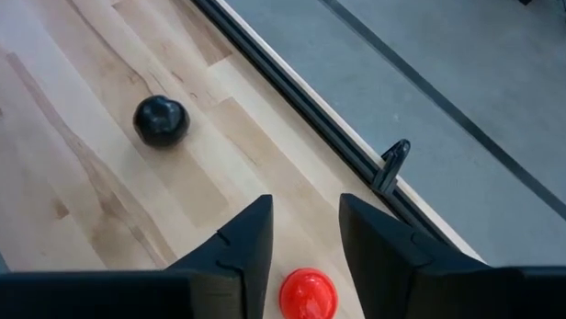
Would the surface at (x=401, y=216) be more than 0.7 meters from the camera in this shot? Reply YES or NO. NO.
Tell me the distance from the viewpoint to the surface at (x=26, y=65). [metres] 0.364 meters.
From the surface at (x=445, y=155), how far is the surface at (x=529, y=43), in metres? 1.116 meters.
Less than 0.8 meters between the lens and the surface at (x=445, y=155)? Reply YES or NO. NO.
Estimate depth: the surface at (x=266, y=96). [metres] 0.395 meters.
